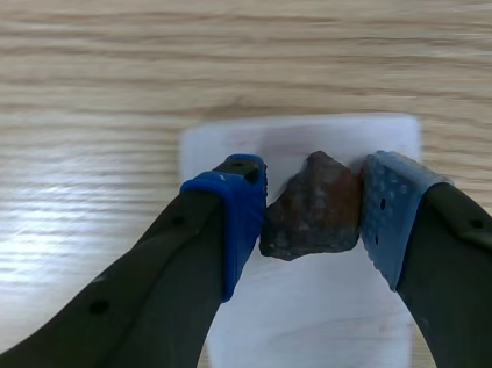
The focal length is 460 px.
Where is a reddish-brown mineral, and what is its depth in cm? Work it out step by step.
Location: (315, 216)
Edge pixels: (274, 203), (360, 209)
Apparent size = √((360 − 274)² + (209 − 203)²) = 86 px
Real size ≈ 2.5 cm
Depth = focal length × real size / apparent size = 460 × 2.5 / 86 = 13.4 cm
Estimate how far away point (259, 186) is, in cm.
12.7
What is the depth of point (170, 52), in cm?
12.1
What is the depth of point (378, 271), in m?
0.12
